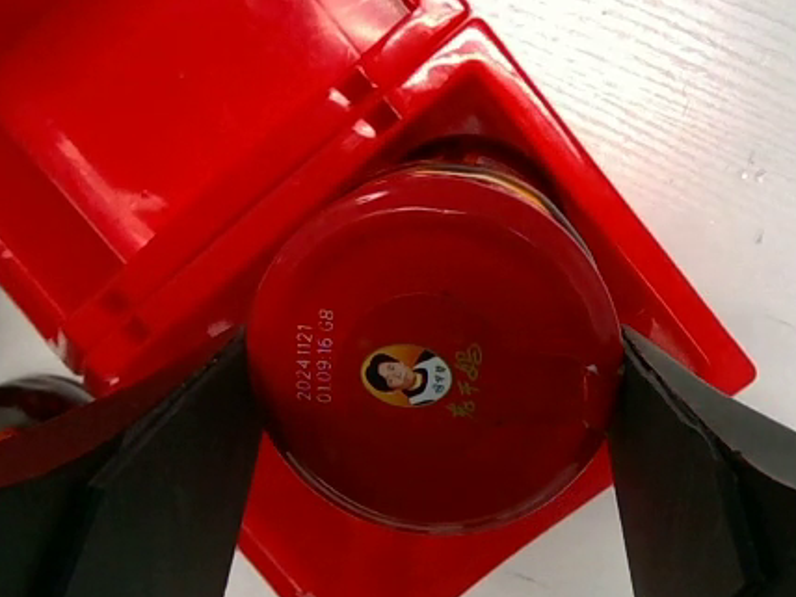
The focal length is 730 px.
Input: The red-lidded jar seen at column 436, row 350 — how wide is it in reality?
a) 64 mm
b) 273 mm
c) 132 mm
d) 31 mm
Output: a) 64 mm
